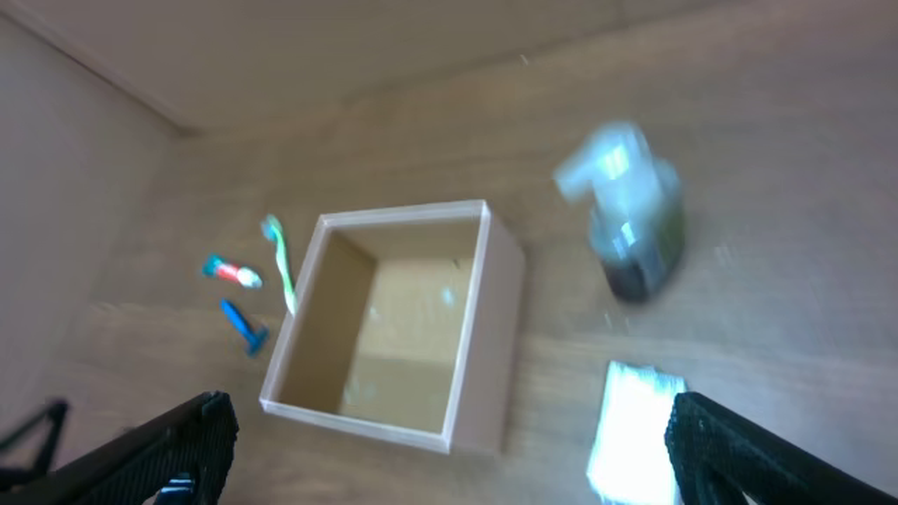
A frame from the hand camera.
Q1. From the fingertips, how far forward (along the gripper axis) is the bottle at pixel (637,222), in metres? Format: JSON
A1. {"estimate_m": 0.204}

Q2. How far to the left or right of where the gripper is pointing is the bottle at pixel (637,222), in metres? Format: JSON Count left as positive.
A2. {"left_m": -0.123}

